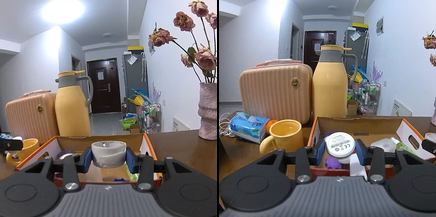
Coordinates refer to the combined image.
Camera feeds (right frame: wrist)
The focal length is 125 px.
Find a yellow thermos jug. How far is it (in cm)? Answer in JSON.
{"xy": [330, 87], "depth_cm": 42.6}
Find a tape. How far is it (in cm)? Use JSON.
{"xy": [434, 137], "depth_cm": 17.3}
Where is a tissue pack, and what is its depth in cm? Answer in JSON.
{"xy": [249, 127], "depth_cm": 32.7}
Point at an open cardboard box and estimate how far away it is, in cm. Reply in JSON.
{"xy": [358, 123], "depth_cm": 43.6}
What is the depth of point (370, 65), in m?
2.54
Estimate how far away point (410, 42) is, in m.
1.07
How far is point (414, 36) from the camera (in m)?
0.97
